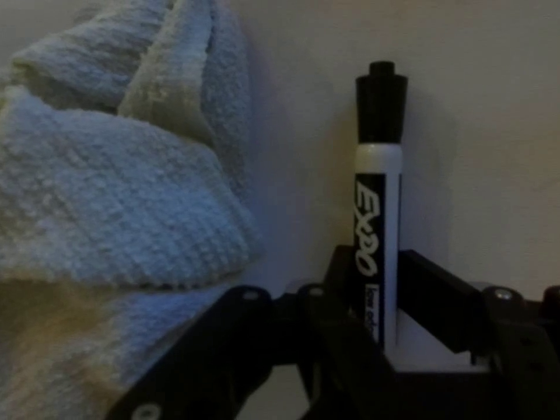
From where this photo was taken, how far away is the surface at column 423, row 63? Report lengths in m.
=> ~0.157 m
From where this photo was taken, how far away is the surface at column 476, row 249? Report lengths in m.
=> ~0.160 m
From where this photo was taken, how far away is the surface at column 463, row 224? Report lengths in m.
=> ~0.160 m
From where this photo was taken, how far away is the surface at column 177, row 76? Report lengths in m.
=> ~0.129 m
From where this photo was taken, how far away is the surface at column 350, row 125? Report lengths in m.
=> ~0.163 m
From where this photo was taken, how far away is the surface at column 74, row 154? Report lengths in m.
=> ~0.119 m
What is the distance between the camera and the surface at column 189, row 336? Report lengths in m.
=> ~0.105 m
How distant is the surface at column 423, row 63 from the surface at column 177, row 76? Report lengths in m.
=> ~0.090 m
